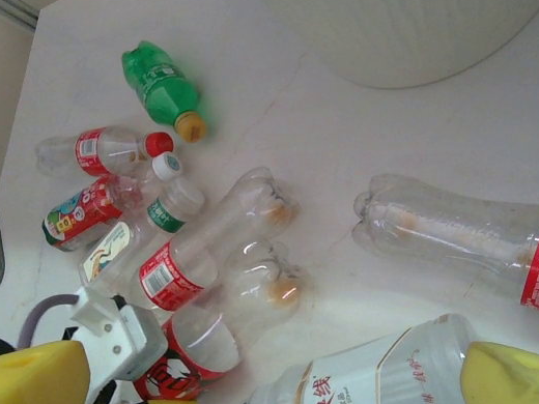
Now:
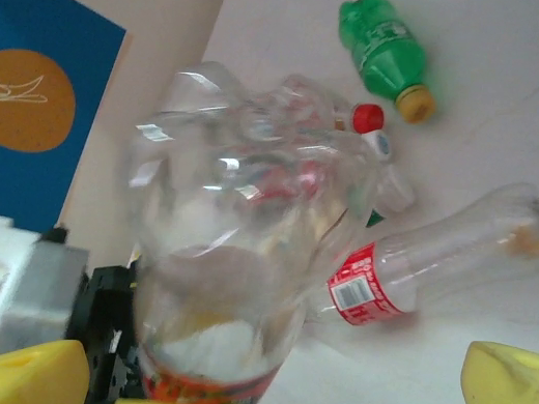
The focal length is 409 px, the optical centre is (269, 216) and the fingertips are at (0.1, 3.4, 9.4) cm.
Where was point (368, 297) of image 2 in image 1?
[169, 279]
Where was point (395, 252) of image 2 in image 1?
[188, 239]
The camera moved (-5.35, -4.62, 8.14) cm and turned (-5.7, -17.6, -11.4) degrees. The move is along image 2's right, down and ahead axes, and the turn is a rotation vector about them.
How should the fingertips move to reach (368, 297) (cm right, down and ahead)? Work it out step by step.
In image 1: (169, 279)
Lens distortion: small
Corrected for the turn = (169, 279) rotated by (5.7, 17.6, 11.4) degrees = (290, 229)
Parallax in x = 290 - 368 = -78 px
Pixels from centre = 290 - 269 = 21 px
Depth = (focal length · move right - pixels from centre · move ahead) / parallax = (409 · (-5.35) - 21 · 8.14) / (-78) = (-2188.15 - 170.94) / (-78) = -2359.09 / (-78) = 30.2 cm
Right of the camera = (x - centre x) · depth / focal length = (368 - 269) · 30.2 / 409 = 7.3 cm
Down from the camera = (y - centre y) · depth / focal length = (297 - 216) · 30.2 / 409 = 6.0 cm
Offset = (right, down, depth) - fingertips = (7.3, 6.0, 30.2) - (0.1, 3.4, 9.4) = (7.2, 2.6, 20.8) cm
Between the fingers? no
